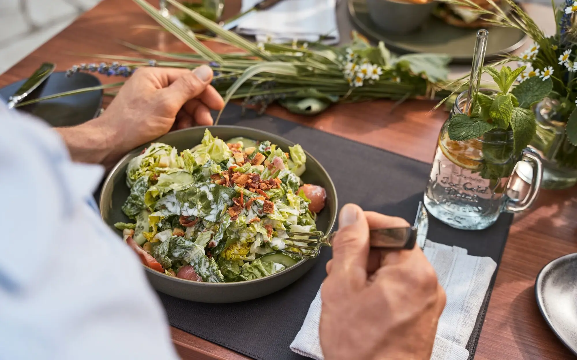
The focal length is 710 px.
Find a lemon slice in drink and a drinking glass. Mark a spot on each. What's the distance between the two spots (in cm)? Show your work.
Lemon slice in drink: at (461, 152), depth ≈ 70.4 cm
Drinking glass: at (476, 177), depth ≈ 71.0 cm
Gap in the image plane ≈ 3.0 cm
Depth gap = 71.0 − 70.4 = 0.6 cm
Distance = √(gap in the image plane² + depth gap²) = √(3.0² + 0.6²) = 3.1 cm
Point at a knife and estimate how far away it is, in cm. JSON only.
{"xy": [31, 84], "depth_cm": 87.7}
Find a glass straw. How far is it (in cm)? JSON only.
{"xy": [476, 69], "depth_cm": 65.1}
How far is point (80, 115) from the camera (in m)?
0.864
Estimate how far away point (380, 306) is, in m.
0.539
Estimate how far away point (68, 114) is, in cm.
86.9
